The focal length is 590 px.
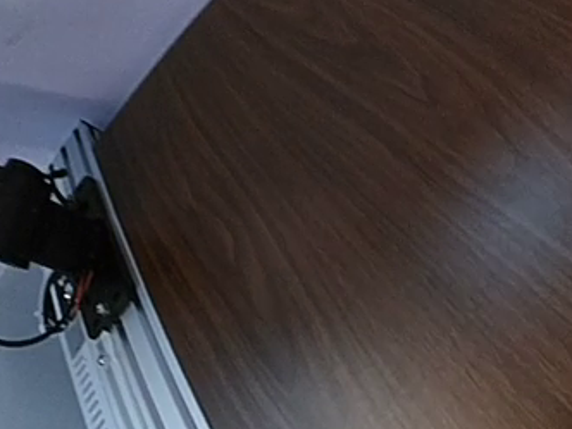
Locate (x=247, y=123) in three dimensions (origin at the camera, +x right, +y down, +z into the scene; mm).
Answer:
(-34, -78, 501)

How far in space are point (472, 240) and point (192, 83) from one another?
0.362 m

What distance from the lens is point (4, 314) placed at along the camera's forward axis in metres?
0.680

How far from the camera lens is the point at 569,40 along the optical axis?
33.3 centimetres

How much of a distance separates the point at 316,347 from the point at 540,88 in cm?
21.7

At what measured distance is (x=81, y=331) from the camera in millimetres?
545

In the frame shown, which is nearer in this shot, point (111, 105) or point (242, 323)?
point (242, 323)

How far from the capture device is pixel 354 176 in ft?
1.317

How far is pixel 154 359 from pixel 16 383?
0.842 feet

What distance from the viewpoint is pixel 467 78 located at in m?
0.373

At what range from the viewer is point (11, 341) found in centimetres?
59.1

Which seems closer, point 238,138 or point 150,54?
point 238,138

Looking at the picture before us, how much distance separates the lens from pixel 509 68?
355mm

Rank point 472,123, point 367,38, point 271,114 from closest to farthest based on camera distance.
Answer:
point 472,123
point 367,38
point 271,114

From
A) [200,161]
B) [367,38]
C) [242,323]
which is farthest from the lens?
[200,161]

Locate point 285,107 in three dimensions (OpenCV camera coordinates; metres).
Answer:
(-0.002, -0.088, 0.477)

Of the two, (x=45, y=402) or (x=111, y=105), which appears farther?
(x=111, y=105)

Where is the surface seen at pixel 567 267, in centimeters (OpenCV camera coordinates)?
(14.8, 2.7, 28.3)

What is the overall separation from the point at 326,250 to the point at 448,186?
0.093 meters

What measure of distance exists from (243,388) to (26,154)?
0.490 metres

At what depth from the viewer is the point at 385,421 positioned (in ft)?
1.041

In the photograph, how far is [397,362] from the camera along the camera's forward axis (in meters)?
0.327

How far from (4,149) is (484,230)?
61.1 cm
